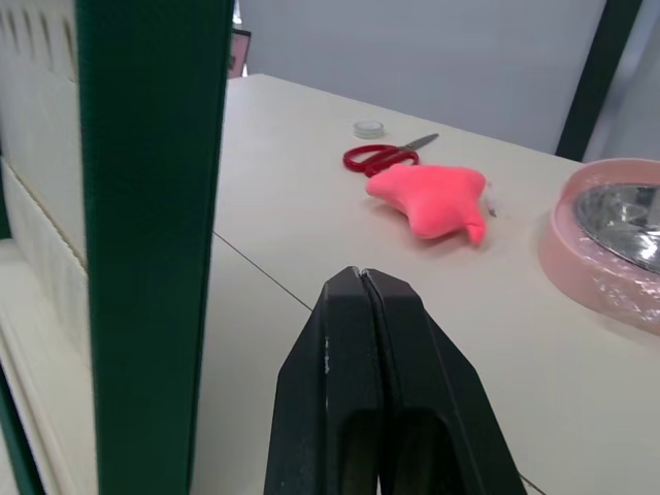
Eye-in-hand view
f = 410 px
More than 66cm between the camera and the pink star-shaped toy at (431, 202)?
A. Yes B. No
B
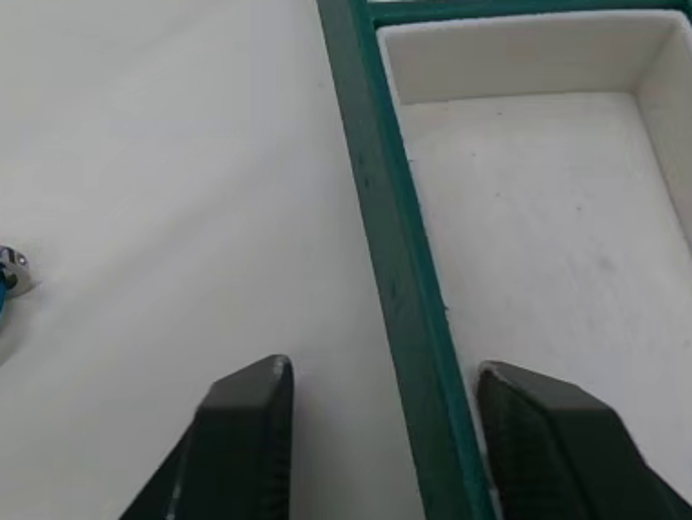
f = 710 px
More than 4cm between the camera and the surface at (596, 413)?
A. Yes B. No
A
